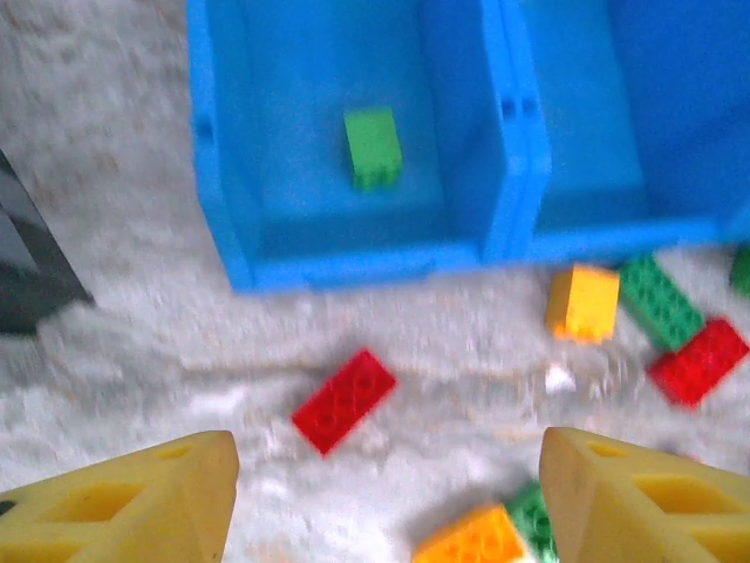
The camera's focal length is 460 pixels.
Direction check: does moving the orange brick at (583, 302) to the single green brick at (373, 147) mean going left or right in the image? left
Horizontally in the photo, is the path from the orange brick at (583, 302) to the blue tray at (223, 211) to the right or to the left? left
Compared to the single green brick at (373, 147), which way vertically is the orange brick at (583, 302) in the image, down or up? down
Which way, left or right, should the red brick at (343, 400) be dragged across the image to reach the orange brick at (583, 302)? right
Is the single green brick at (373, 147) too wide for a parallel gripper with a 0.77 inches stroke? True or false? true
